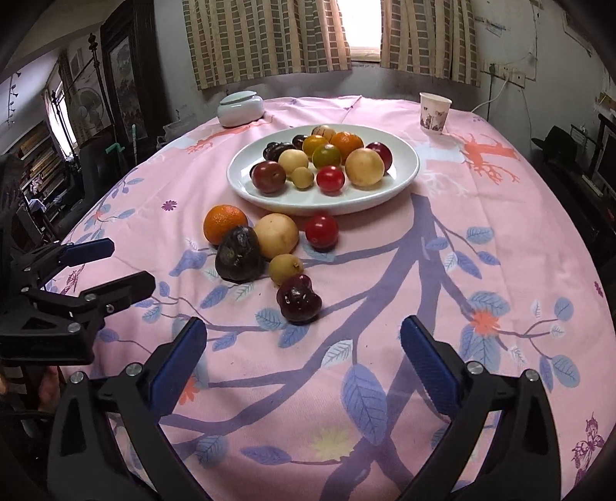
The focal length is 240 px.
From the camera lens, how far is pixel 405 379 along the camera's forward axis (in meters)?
0.127

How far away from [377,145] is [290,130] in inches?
6.88

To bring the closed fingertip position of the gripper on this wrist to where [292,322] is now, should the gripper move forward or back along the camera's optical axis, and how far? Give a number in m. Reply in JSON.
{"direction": "forward", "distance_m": 0.041}

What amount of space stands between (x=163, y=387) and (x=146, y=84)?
6.136 ft

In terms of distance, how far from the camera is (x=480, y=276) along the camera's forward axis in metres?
0.169

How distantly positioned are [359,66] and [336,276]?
3.859ft

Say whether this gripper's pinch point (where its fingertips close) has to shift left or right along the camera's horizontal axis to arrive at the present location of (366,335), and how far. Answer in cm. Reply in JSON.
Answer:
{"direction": "right", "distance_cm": 4.2}

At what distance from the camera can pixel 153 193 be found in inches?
13.92

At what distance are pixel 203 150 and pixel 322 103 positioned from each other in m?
0.378

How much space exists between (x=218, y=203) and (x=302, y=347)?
0.220 m

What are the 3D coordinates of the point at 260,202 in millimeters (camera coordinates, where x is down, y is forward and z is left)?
(-49, 228, 44)

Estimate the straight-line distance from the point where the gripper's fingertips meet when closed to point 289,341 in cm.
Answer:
4.2

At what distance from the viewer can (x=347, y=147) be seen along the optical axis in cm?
29.1

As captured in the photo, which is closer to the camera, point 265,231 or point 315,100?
point 265,231

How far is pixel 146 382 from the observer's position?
0.191 feet

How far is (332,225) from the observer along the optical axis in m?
0.207

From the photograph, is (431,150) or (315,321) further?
(431,150)

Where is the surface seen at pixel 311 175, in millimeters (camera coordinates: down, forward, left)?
(-90, 271, -8)

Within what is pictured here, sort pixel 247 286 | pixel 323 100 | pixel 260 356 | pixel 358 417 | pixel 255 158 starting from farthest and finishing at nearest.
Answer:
1. pixel 323 100
2. pixel 255 158
3. pixel 247 286
4. pixel 260 356
5. pixel 358 417

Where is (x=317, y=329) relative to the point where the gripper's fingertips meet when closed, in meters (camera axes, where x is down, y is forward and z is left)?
(0.019, 0.034, -0.007)

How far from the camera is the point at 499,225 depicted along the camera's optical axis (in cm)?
20.5

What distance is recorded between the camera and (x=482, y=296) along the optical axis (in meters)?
0.155

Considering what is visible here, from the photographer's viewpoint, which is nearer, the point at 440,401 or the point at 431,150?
the point at 440,401

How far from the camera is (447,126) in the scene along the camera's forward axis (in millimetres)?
430

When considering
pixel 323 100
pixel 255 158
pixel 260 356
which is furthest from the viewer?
pixel 323 100

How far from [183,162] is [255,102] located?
276 mm

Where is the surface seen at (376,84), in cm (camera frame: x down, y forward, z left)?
(-82.9, 91.9, -35.2)
